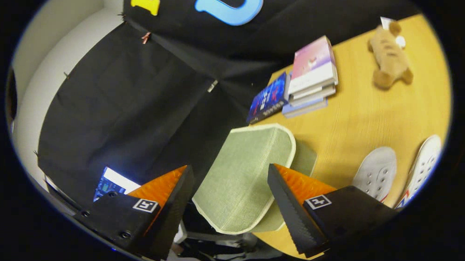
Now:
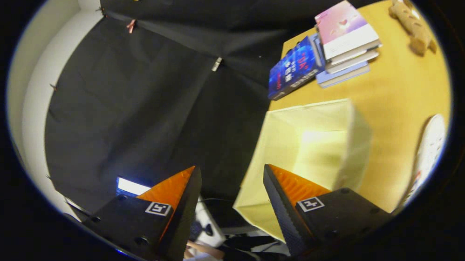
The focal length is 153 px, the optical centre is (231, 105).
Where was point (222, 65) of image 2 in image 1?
[217, 88]
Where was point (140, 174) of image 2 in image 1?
[126, 168]
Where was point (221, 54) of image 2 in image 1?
[218, 78]
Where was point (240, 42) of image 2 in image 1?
[235, 68]
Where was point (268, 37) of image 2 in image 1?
[260, 67]
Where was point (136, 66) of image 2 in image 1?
[143, 76]
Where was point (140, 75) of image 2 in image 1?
[145, 84]
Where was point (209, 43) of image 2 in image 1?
[209, 67]
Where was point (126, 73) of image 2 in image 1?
[133, 80]
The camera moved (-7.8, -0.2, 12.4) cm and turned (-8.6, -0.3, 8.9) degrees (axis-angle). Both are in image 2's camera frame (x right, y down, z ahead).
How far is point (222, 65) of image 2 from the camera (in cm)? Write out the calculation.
In image 1: (217, 88)
Lens distortion: too large to triangulate
Depth by eye ≈ 101.4 cm
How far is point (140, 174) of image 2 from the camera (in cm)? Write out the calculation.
In image 1: (126, 168)
Lens distortion: too large to triangulate
Depth by eye ≈ 70.1 cm
